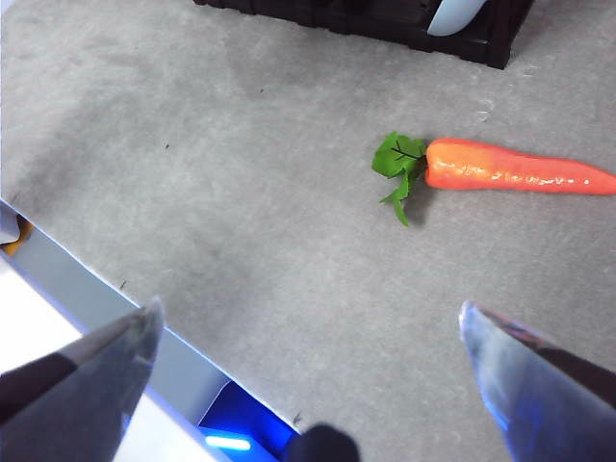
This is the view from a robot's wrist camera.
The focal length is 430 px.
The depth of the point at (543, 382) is 9.6 cm.
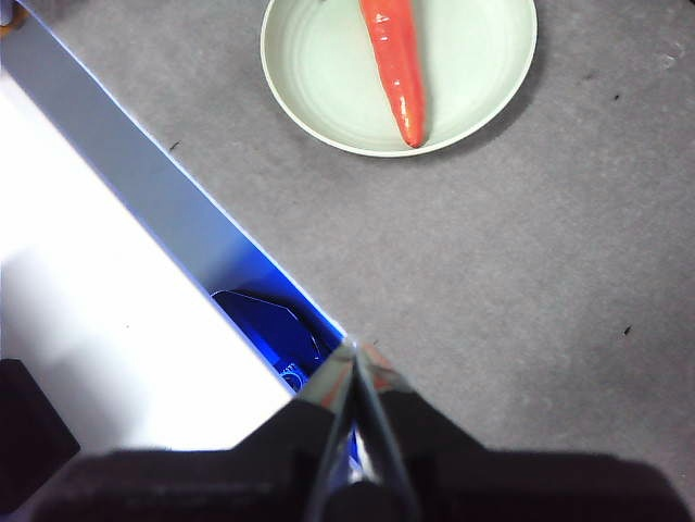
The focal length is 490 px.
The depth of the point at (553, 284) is 32.2 cm.
